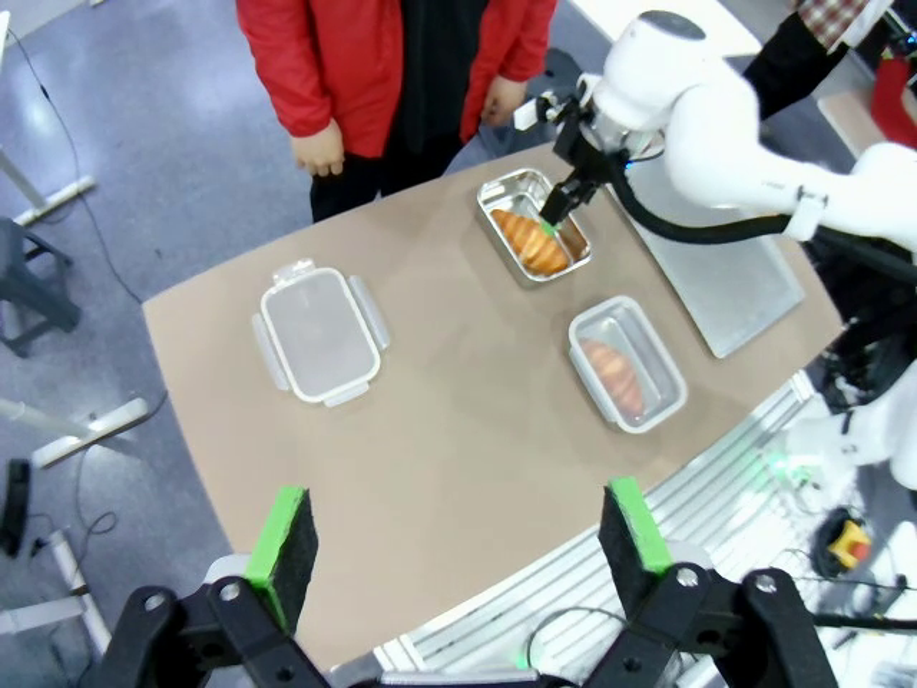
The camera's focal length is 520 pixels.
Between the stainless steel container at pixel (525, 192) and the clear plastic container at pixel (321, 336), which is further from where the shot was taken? The stainless steel container, I'd say.
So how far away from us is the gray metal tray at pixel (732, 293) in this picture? 86.8 cm, roughly.
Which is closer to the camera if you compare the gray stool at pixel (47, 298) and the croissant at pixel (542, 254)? The croissant is nearer.
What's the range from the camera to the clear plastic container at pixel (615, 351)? About 75.5 cm from the camera.
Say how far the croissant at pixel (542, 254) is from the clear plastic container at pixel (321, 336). I'd say 35.3 cm.
